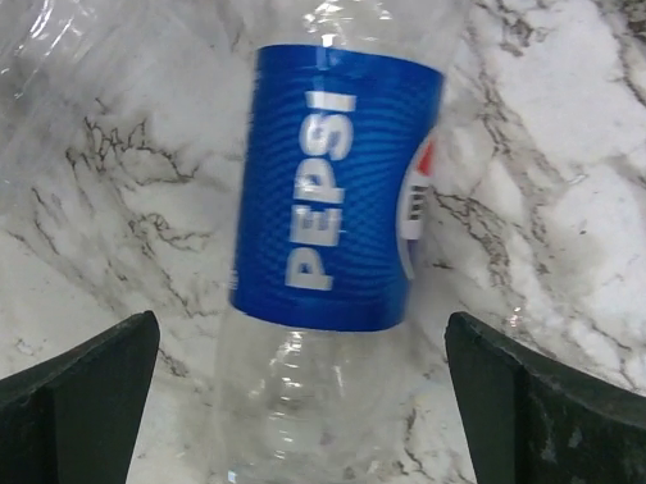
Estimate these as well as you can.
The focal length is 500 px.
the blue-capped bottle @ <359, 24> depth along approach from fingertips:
101 mm
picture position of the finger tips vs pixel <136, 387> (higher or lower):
Higher
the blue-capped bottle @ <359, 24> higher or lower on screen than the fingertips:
Higher
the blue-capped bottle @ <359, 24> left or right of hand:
Right
